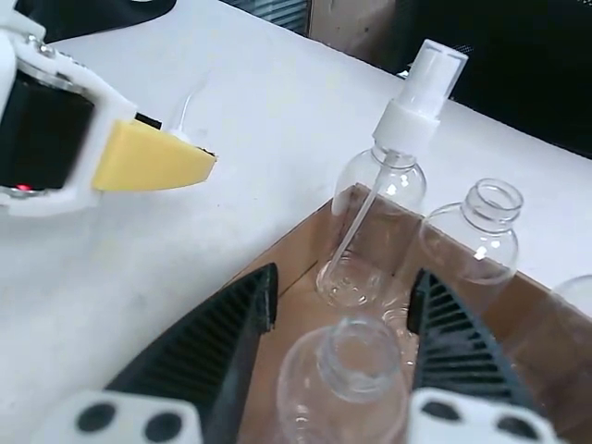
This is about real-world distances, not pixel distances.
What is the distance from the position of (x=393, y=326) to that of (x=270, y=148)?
0.20 metres

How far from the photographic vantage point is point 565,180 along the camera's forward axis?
0.39m

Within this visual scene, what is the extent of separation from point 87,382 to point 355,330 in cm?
14.9

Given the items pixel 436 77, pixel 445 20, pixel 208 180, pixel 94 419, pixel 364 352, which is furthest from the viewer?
pixel 445 20

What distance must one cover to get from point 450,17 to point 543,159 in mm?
194

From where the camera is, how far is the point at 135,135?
144 mm

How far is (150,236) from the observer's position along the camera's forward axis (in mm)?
300

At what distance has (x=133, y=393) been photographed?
0.08m

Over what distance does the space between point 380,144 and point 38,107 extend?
124 mm

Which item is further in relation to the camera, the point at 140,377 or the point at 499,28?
the point at 499,28

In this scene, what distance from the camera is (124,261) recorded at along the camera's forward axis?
280 mm

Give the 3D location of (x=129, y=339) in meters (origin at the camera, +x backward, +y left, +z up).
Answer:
(-0.243, 0.094, -0.068)

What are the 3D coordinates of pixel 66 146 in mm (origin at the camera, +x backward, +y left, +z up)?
(-133, 71, 23)

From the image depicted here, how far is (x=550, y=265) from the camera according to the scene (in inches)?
12.32

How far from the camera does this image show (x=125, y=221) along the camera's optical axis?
307 mm

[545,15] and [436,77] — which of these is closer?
[436,77]

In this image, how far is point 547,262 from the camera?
12.37 inches

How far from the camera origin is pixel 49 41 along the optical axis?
463 mm

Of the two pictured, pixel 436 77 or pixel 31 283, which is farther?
pixel 31 283

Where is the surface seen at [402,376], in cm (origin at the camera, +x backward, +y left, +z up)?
(-23.5, -6.2, -8.7)

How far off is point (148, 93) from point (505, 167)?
0.35 m

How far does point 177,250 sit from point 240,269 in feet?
0.15

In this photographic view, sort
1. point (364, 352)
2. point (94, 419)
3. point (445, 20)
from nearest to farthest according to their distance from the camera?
point (94, 419) < point (364, 352) < point (445, 20)
